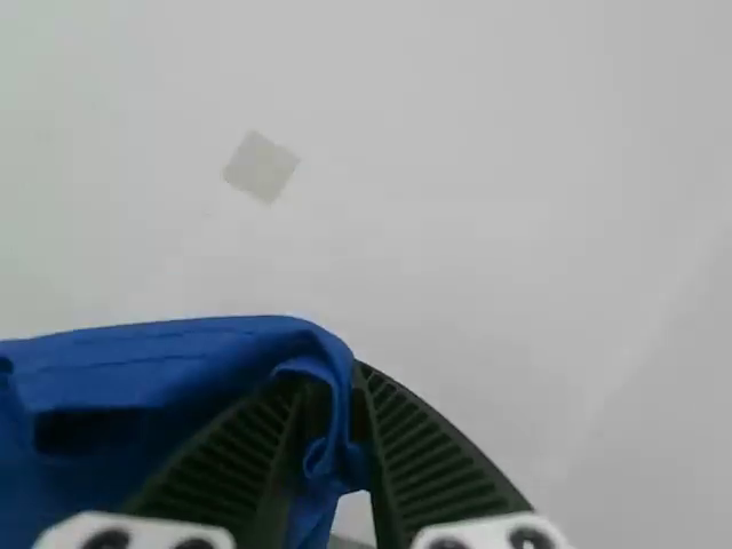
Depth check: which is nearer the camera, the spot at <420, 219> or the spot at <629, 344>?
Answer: The spot at <420, 219>
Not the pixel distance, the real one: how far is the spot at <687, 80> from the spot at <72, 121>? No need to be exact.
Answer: About 67 cm
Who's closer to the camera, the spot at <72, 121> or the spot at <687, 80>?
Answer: The spot at <72, 121>
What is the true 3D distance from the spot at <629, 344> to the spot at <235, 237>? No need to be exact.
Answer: About 52 cm
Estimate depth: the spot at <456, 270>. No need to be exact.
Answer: About 61 cm
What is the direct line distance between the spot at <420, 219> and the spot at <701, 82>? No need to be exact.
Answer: About 38 cm
